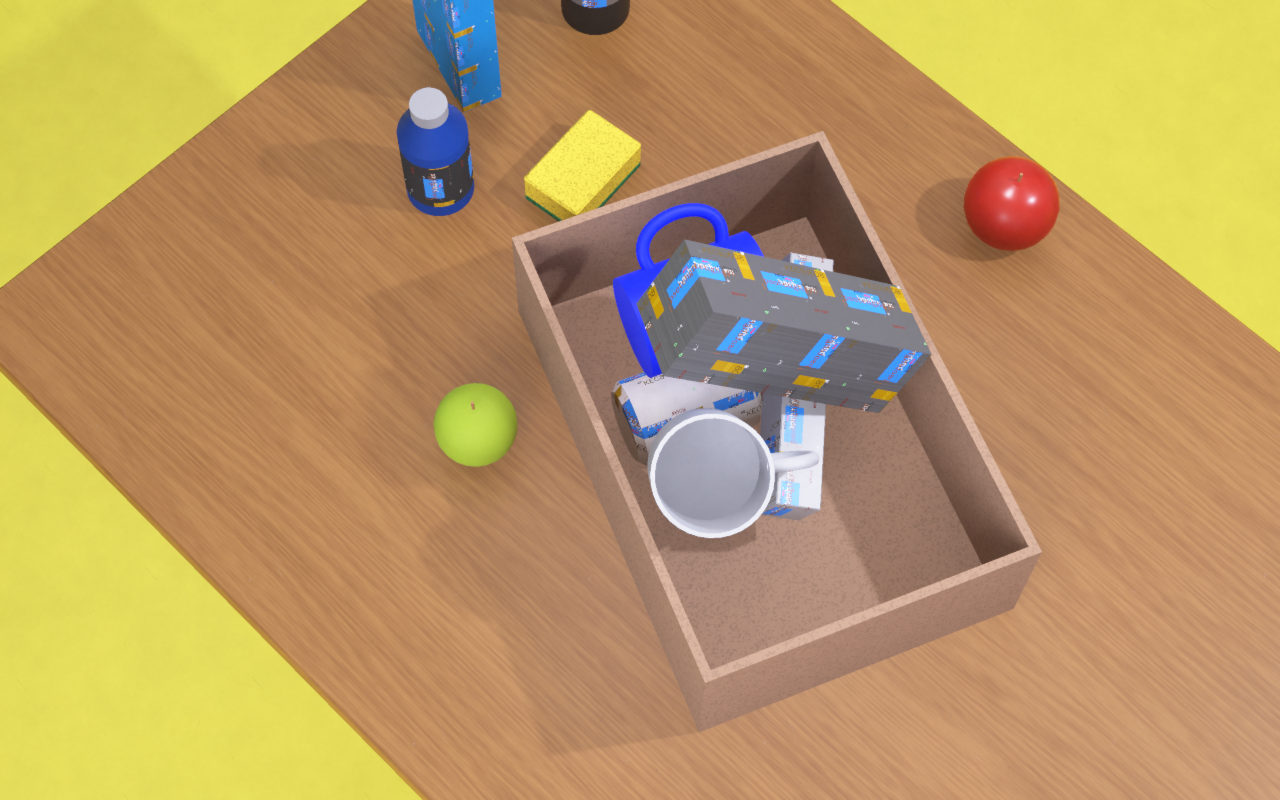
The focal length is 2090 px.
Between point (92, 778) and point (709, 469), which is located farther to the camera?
point (92, 778)

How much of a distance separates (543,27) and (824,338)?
496mm

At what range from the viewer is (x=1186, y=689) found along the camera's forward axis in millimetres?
1571

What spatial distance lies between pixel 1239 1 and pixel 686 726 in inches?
61.42

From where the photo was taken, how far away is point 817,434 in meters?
1.556

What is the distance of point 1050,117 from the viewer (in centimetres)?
262.3

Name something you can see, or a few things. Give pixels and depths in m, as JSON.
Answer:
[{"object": "box", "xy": [780, 328], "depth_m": 1.451}, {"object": "mug", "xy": [715, 472], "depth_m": 1.560}]

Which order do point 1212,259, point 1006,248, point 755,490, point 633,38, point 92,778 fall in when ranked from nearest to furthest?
point 755,490 → point 1006,248 → point 633,38 → point 92,778 → point 1212,259

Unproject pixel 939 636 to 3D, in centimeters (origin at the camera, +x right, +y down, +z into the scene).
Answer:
(22.6, 17.9, 158.2)

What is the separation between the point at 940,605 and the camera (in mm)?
1508

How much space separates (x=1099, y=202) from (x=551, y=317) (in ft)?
3.937

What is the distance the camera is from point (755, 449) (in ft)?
5.118

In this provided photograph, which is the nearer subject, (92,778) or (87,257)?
(87,257)

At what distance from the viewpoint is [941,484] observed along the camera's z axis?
5.373 ft

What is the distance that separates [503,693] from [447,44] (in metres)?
0.539

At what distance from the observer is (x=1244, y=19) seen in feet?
8.825

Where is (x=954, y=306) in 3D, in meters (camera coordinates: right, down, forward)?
(0.257, -0.076, 1.709)

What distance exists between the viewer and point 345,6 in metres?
2.686
